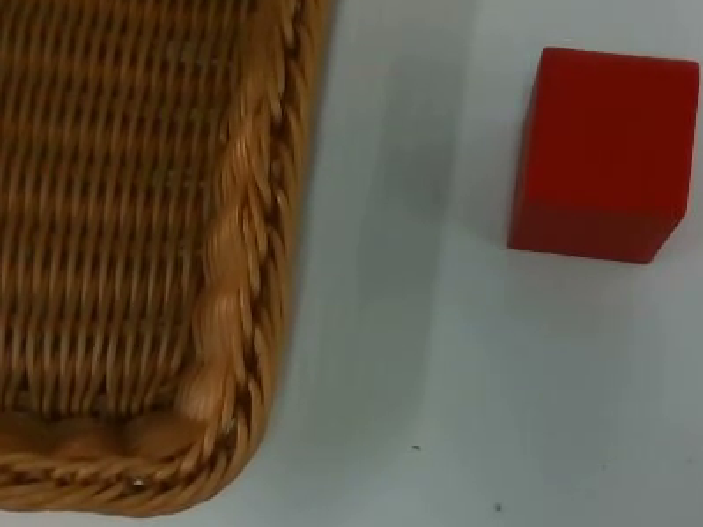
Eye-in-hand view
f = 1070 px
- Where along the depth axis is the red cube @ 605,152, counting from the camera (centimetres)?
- Roughly 33.2 cm.
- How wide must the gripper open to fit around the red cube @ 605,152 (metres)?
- Roughly 0.051 m.
